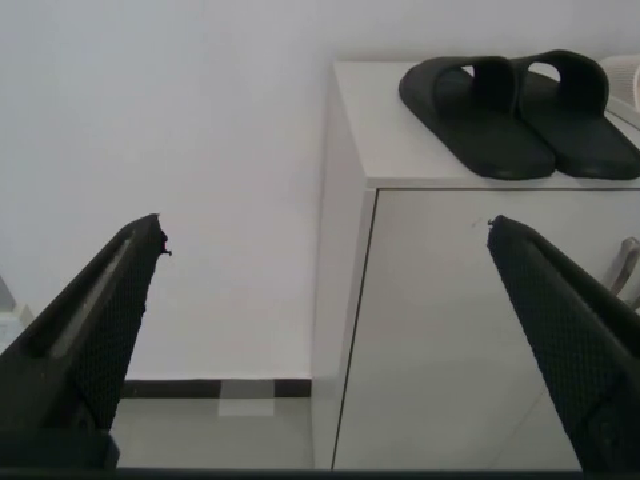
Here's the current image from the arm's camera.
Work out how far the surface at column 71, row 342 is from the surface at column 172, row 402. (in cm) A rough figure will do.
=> approx. 93 cm
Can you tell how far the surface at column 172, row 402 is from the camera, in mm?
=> approx. 909 mm
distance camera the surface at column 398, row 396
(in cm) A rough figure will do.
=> approx. 51 cm
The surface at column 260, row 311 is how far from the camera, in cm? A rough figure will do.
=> approx. 78 cm
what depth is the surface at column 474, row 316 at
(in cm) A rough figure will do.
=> approx. 42 cm
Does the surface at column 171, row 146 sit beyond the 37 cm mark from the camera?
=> yes
